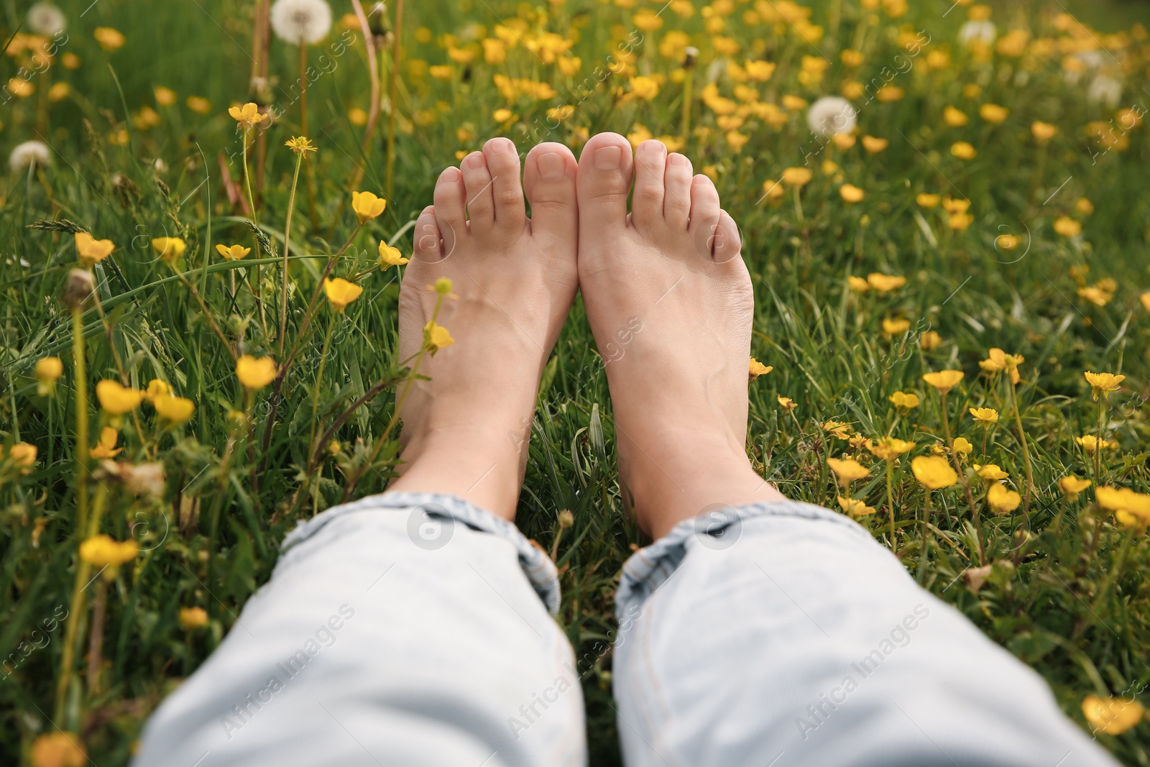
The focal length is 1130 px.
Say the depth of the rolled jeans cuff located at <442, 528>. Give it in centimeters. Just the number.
55

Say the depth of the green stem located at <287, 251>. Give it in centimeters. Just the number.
59

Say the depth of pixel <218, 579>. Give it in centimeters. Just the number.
55

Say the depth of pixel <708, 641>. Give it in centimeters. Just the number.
50

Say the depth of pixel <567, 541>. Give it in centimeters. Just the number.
67

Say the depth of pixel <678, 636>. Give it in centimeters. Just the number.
51

